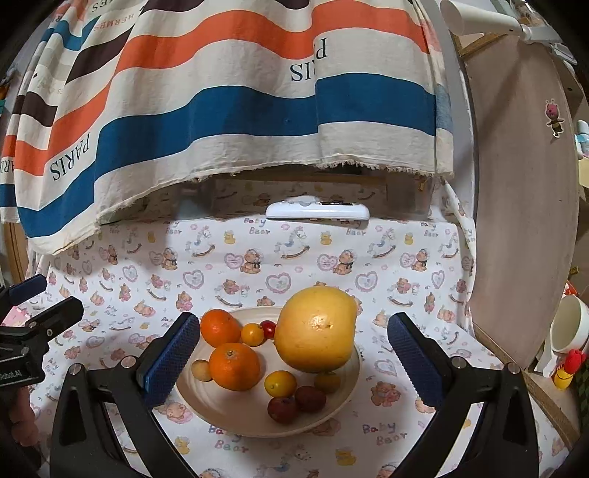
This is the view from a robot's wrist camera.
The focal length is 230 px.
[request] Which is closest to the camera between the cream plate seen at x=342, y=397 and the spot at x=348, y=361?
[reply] The cream plate seen at x=342, y=397.
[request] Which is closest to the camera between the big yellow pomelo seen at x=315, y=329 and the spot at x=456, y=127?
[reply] The big yellow pomelo seen at x=315, y=329.
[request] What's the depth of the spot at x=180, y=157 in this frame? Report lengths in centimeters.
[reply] 25.6 cm.
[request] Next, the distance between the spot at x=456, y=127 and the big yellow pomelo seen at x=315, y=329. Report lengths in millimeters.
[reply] 415 mm.
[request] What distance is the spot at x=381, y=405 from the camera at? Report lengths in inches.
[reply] 6.5 in.
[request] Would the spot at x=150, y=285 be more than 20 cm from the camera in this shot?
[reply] Yes.
